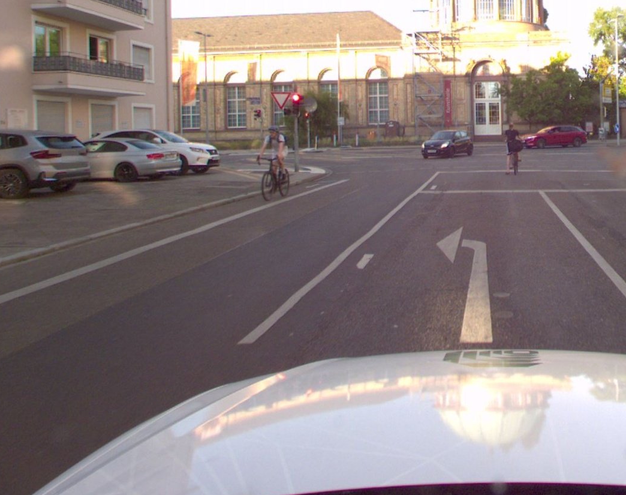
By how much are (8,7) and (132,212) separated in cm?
1169

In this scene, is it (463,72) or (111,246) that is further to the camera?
(463,72)

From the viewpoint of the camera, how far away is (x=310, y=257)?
25.1 feet

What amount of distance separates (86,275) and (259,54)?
2209 inches

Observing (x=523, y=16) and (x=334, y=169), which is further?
(x=523, y=16)

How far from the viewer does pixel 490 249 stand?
7121mm

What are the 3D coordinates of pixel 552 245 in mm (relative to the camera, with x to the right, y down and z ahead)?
(3050, 55, 7139)

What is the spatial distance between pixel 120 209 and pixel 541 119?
138 feet

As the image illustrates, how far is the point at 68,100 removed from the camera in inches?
939

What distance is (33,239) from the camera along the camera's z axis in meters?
10.7

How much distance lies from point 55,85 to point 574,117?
137 feet

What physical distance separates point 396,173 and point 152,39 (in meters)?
14.0

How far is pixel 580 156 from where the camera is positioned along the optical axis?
27746 mm

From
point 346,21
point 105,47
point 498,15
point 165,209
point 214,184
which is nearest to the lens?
point 165,209

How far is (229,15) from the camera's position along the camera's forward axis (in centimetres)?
6836

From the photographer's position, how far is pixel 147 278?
7.43 metres

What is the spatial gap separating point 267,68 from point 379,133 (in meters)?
15.2

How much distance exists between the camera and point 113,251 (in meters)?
9.42

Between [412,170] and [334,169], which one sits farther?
[334,169]

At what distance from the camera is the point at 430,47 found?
53.0m

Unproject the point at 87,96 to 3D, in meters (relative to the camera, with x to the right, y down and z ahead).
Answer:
(-8.16, -5.81, 24.77)

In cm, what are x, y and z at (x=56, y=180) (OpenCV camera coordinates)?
(-577, -172, 1611)

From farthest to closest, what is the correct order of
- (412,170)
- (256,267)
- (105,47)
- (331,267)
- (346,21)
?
1. (346,21)
2. (105,47)
3. (412,170)
4. (256,267)
5. (331,267)
